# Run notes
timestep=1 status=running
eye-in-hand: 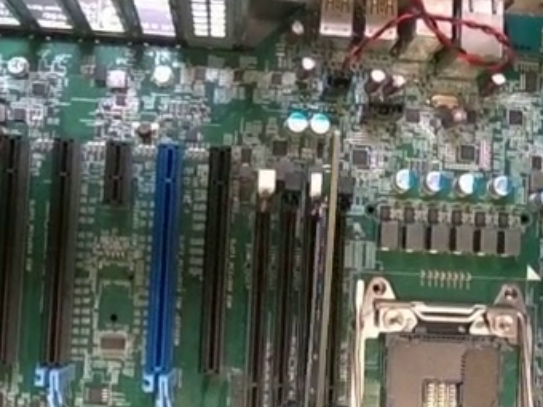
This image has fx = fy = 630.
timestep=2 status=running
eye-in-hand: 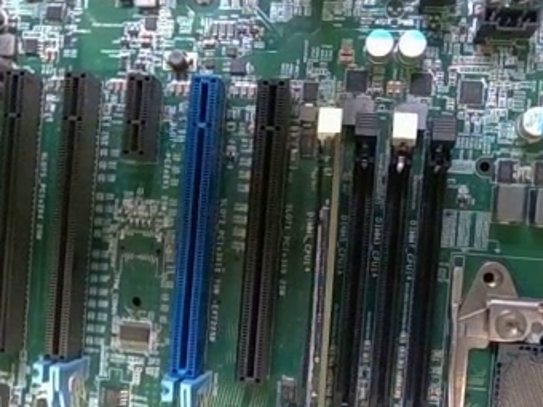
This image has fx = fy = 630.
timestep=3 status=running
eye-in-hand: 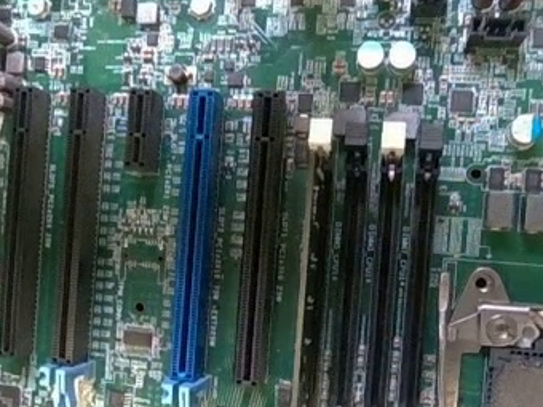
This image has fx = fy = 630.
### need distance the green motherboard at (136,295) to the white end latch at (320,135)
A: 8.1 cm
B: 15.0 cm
A: 8.1 cm

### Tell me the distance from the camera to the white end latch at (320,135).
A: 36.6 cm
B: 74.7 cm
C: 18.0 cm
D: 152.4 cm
C: 18.0 cm

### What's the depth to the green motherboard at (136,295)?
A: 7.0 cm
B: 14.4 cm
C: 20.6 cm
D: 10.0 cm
C: 20.6 cm

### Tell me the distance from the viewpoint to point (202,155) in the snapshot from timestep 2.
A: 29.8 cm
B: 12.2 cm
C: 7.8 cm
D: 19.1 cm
D: 19.1 cm

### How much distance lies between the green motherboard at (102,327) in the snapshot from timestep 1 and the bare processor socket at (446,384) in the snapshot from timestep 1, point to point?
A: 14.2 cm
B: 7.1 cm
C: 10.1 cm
A: 14.2 cm

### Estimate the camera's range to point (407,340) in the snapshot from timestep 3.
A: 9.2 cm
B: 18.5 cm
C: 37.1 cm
B: 18.5 cm

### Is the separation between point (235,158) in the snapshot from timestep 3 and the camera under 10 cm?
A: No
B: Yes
A: No

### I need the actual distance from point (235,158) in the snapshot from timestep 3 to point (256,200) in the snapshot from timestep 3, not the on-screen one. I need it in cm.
1.8 cm.

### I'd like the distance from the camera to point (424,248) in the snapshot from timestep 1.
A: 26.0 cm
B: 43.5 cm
A: 26.0 cm

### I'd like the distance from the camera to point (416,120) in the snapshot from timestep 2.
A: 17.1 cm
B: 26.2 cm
A: 17.1 cm

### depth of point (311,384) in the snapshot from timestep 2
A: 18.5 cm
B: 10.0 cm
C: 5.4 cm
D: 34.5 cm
A: 18.5 cm

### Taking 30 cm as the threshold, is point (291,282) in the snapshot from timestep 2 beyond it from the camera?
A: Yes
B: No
B: No

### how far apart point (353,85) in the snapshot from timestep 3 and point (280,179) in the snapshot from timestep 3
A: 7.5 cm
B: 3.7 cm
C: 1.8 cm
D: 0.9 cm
B: 3.7 cm

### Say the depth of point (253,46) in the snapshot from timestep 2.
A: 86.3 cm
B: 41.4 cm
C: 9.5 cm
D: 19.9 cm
D: 19.9 cm

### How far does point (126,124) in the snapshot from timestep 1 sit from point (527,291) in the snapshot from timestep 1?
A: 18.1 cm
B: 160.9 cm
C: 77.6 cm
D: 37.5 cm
A: 18.1 cm

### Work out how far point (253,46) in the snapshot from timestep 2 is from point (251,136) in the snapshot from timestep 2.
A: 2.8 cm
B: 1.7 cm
A: 2.8 cm

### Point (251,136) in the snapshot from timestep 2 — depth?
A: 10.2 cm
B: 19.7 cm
B: 19.7 cm

